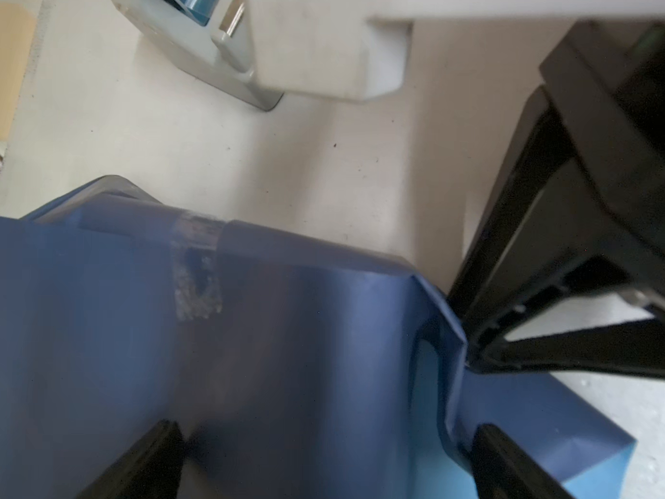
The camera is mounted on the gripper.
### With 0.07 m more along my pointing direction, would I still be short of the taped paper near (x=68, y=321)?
No

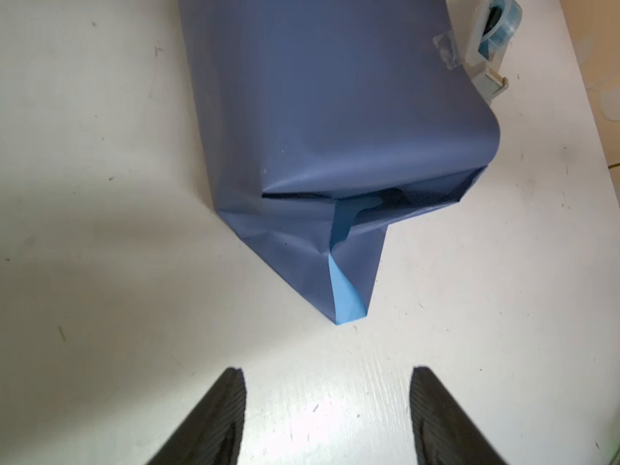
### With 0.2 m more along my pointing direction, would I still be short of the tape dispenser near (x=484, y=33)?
Yes

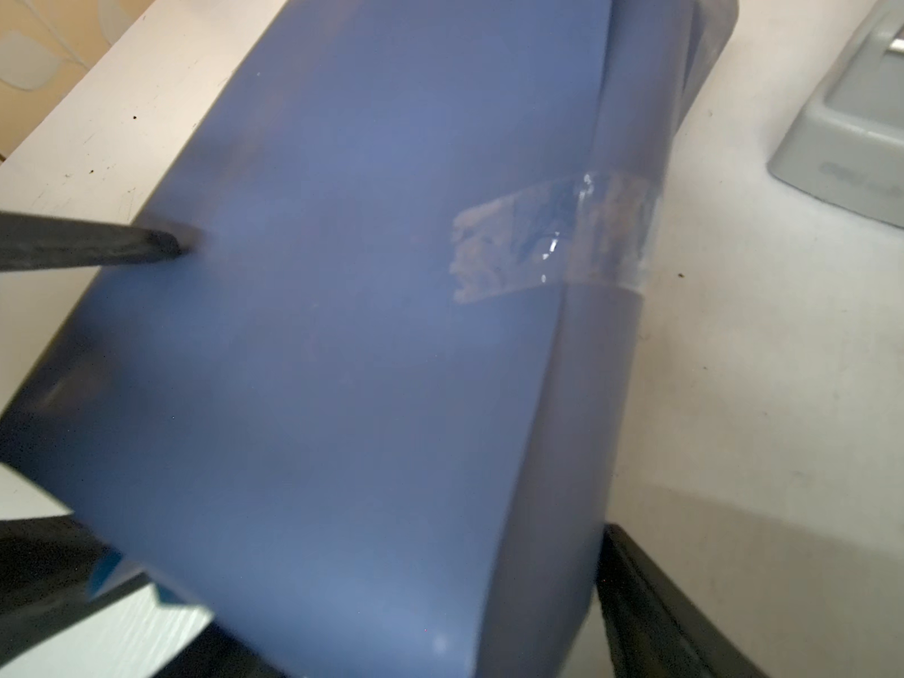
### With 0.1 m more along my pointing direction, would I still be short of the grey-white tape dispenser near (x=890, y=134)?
No

